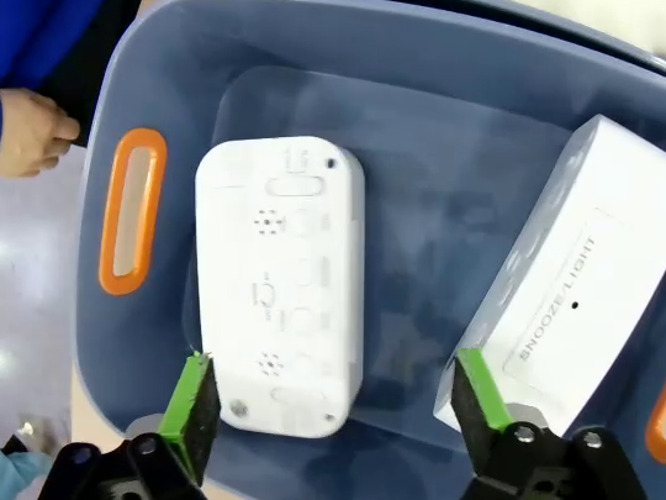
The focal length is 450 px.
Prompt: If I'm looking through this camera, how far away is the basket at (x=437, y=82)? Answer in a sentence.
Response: The basket at (x=437, y=82) is at a depth of 19.4 cm.

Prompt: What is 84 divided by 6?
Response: 84 divided by 6 is 14.

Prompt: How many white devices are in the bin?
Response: There are two white devices in the bin.

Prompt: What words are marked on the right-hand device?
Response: SNOOZE/LIGHT

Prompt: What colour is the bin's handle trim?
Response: The handle trim is orange.

